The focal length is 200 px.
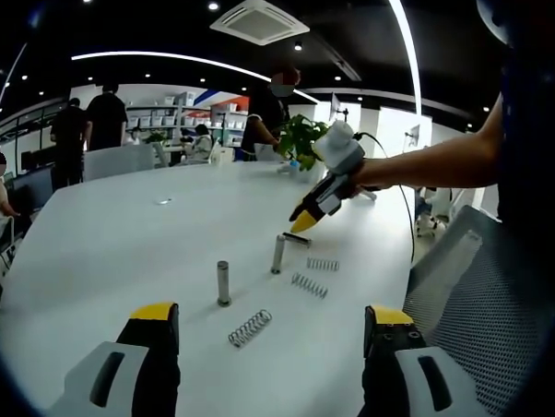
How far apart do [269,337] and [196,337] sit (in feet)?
0.250

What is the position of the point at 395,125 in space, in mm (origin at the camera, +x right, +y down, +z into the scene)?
(3162, -2272, 4188)

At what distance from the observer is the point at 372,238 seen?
0.426 metres

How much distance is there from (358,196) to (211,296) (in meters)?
0.779

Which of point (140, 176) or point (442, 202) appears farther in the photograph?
point (442, 202)

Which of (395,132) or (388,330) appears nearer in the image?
(388,330)

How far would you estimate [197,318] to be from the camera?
0.582 ft

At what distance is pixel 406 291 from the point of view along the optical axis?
0.809 feet

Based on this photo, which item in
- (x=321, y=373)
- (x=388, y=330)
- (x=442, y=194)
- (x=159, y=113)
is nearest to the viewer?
(x=388, y=330)

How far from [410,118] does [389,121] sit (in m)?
0.639

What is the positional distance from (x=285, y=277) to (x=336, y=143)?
217 mm

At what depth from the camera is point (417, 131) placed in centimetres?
238.0

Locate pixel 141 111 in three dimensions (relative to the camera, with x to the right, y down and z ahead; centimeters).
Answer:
(-370.5, -272.4, 390.1)

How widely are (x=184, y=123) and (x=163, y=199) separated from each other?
518.5 cm

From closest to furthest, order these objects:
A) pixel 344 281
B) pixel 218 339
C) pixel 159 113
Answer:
pixel 218 339 < pixel 344 281 < pixel 159 113

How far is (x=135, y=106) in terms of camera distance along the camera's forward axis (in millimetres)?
3713

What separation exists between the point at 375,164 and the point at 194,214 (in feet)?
1.321

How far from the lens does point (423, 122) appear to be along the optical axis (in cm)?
369.9

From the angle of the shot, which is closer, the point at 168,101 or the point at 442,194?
the point at 442,194

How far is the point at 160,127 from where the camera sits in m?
4.372

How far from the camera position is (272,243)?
361mm

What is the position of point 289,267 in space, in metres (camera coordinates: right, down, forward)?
(0.019, 0.091, 0.296)

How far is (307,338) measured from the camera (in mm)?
172
